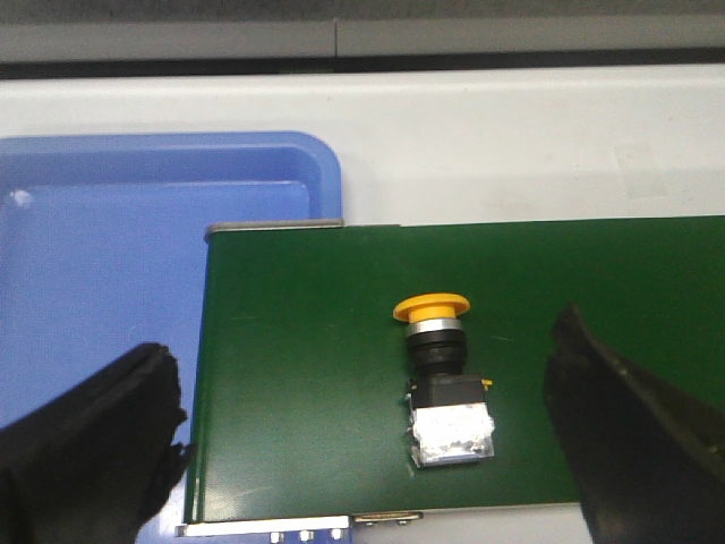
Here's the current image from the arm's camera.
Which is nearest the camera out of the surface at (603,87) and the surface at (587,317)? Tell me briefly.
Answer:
The surface at (587,317).
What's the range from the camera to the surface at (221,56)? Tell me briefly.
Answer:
Approximately 0.439 m.
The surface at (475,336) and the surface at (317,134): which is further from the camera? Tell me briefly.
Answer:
Farther: the surface at (317,134)
